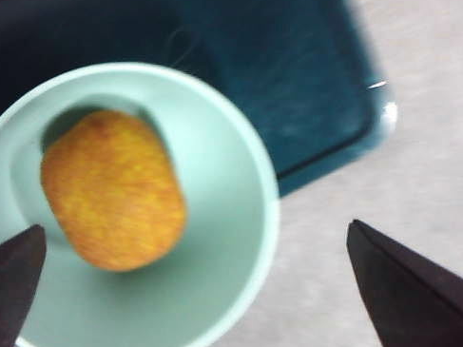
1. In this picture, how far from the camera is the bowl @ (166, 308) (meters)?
~0.193 meters
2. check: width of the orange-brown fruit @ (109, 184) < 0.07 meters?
yes
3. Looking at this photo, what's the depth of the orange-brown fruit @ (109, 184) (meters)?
~0.179 meters
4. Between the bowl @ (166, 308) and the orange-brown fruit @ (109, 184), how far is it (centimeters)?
~6.3 centimeters
